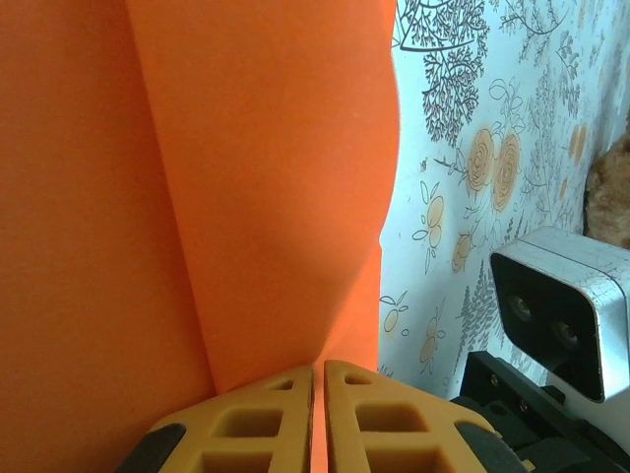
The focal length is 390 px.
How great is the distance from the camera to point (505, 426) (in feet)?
0.449

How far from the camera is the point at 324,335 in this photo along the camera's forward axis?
0.093 meters

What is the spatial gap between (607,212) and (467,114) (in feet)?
1.259

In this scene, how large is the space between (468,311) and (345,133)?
0.149 metres

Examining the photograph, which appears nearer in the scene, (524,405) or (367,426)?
(367,426)

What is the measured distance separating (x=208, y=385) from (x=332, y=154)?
52 millimetres

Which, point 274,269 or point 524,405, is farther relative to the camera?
point 524,405

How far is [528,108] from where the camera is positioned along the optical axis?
7.92 inches

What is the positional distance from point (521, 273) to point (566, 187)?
275mm

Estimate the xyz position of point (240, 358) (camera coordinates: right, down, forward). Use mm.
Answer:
(-14, 25, 78)

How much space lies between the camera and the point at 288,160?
0.235 ft

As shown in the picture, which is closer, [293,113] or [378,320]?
[293,113]

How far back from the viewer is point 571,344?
11.3 cm

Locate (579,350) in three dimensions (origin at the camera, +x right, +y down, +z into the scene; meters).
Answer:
(0.078, 0.033, 0.111)

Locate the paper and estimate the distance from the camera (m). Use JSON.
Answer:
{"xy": [245, 178], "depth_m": 0.067}

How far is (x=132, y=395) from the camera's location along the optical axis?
2.50 inches

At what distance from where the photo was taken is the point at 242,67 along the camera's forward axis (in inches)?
2.41

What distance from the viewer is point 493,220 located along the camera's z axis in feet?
0.640
